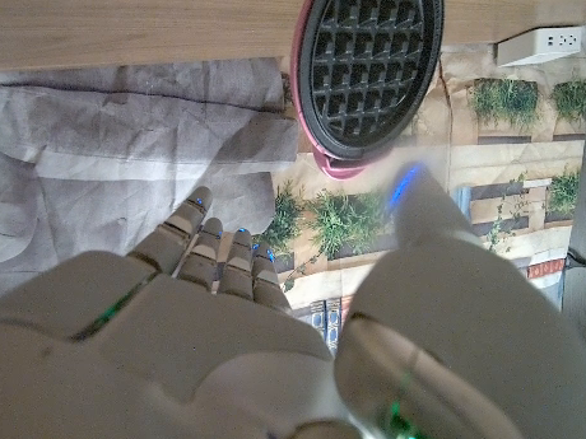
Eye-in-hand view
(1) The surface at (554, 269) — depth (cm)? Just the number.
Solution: 85.7
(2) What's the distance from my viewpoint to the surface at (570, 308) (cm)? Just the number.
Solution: 179.6
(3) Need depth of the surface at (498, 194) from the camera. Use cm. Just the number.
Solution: 71.8
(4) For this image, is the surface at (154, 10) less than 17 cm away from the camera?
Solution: no
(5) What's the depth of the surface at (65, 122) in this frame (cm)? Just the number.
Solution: 36.6
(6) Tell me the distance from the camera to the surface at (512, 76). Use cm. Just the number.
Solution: 70.2
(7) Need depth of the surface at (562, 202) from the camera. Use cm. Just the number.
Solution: 83.6
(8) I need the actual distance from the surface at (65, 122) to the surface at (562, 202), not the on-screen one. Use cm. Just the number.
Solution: 112.9
